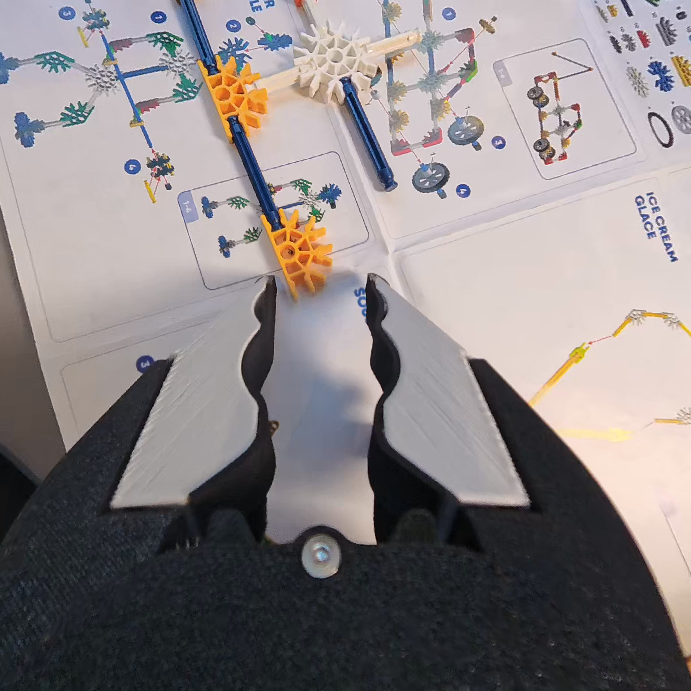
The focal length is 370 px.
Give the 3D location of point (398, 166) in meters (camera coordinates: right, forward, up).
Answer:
(0.023, 0.164, 0.084)

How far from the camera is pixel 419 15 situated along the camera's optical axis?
6.70 inches

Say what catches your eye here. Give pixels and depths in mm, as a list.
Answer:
- loose-ended blue rod [366,131]: 157 mm
- end yellow connector [298,252]: 150 mm
- white connector [333,58]: 161 mm
- instruction sheet [504,307]: 166 mm

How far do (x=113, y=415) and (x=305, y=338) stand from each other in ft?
0.28

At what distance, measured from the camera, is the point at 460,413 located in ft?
0.27

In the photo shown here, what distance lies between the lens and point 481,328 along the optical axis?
0.16 metres

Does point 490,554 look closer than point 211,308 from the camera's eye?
Yes

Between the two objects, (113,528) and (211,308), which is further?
(211,308)

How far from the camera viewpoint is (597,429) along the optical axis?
0.17m

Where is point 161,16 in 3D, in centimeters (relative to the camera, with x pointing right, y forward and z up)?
(-8.5, 15.2, 15.2)

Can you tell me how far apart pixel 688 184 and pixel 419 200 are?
13.5 cm

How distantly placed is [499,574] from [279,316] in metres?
0.12

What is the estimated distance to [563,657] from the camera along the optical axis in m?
0.05

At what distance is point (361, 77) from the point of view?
0.16 m

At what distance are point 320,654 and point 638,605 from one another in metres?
0.04

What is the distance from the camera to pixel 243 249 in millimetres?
152

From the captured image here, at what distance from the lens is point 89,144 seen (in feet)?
0.47
